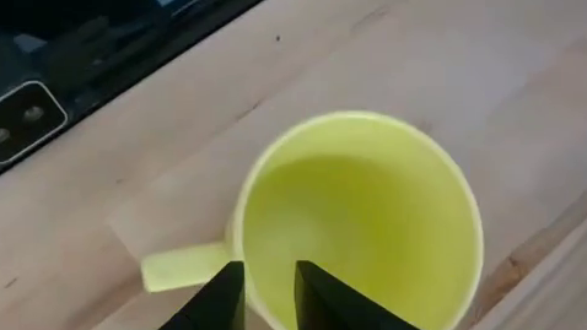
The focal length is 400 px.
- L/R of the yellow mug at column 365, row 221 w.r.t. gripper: right
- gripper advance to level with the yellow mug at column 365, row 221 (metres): 0.08
